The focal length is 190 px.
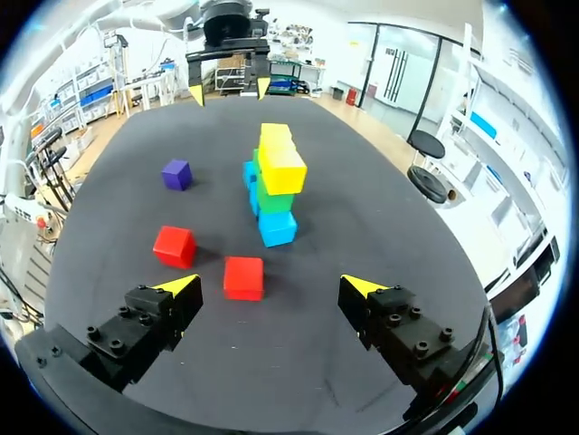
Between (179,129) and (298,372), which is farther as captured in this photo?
(179,129)

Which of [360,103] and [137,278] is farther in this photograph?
[360,103]

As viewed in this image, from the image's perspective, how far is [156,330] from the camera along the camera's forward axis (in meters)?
0.05

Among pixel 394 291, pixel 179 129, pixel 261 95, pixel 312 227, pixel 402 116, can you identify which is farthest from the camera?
pixel 402 116

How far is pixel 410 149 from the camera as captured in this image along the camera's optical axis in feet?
8.45

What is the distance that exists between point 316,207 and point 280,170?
113 millimetres

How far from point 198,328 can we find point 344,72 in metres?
5.22

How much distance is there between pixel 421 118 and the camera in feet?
8.33

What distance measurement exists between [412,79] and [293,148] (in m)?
4.26

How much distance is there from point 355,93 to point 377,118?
0.80 m

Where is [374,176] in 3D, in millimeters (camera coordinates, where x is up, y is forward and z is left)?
(66, 326, -185)

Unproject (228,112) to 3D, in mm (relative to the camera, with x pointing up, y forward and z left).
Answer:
(265, 457, 132)

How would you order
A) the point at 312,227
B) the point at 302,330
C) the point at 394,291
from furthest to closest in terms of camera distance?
1. the point at 312,227
2. the point at 302,330
3. the point at 394,291

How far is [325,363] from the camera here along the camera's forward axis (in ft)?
0.40

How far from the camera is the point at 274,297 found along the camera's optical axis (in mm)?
163

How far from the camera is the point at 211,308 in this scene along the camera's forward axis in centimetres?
14.8

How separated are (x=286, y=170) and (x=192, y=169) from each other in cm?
19.0

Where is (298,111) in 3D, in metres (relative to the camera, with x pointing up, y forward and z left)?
(0.295, 0.514, -0.064)

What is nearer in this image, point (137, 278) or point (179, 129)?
point (137, 278)

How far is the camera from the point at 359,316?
7.5 centimetres

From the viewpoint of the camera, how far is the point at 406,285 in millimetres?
178

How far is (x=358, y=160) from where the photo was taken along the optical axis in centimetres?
35.7

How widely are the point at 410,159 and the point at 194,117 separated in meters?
2.94
